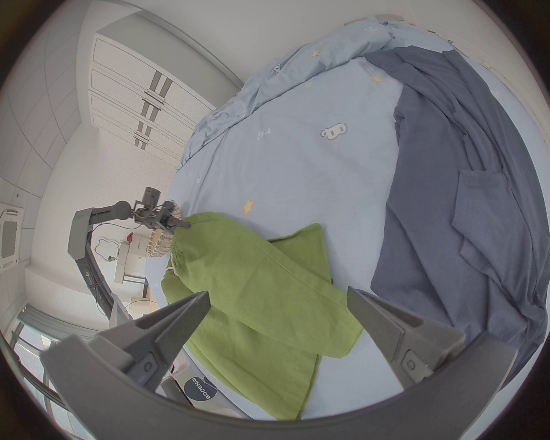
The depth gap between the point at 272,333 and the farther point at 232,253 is 8.6 centimetres.
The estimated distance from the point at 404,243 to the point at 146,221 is 56.1 centimetres.
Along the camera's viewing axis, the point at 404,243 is 12.4 centimetres out.
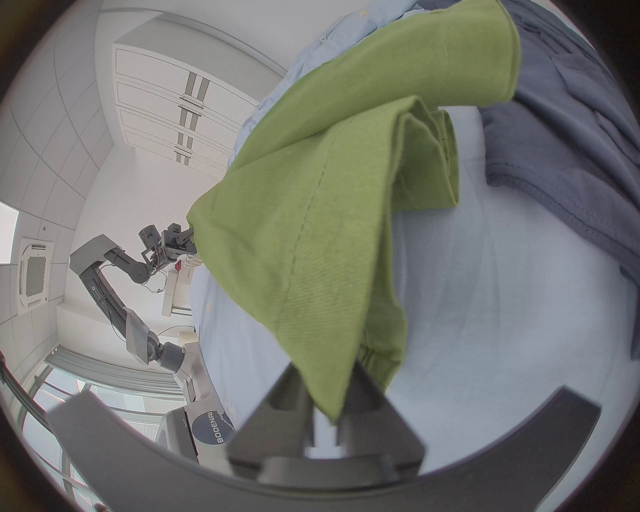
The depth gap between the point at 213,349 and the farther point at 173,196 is 171.1 centimetres.
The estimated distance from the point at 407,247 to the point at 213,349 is 40.5 centimetres.
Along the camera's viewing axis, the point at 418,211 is 9.0 centimetres out.
